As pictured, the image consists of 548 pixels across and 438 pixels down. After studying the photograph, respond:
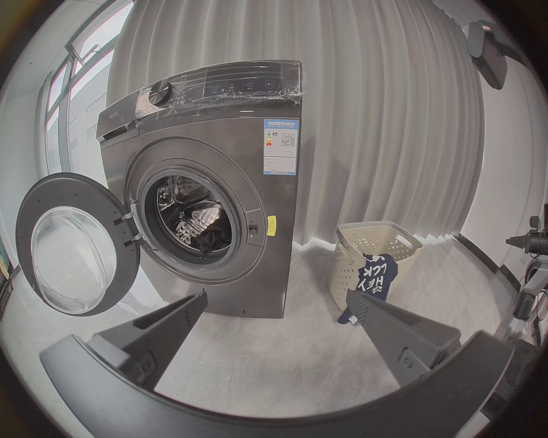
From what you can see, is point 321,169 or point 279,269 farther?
point 321,169

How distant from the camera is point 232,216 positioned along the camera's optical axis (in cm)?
34.2

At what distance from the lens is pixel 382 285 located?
407mm

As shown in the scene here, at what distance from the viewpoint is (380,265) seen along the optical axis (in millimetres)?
396

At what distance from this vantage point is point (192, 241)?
0.515 metres

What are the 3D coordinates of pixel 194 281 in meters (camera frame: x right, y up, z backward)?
(-0.279, -0.223, -0.458)

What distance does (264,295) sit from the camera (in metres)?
0.473

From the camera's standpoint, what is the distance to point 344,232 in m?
0.636

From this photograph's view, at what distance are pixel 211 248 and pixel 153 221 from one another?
0.726 ft

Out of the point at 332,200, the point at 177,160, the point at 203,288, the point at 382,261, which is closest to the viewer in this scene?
the point at 177,160

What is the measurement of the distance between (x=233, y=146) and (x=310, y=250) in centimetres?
89.6

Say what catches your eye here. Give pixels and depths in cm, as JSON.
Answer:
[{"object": "dark garment", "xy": [211, 239], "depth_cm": 52.2}, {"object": "washing machine", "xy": [228, 131], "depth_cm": 25.5}]

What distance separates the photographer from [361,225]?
648mm

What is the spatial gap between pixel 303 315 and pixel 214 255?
47.1 centimetres

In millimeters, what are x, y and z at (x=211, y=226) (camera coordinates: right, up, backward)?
(-246, -31, -553)

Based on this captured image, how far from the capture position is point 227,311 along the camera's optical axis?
53.8 centimetres

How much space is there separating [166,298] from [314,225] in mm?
989

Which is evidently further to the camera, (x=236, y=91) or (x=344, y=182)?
(x=344, y=182)
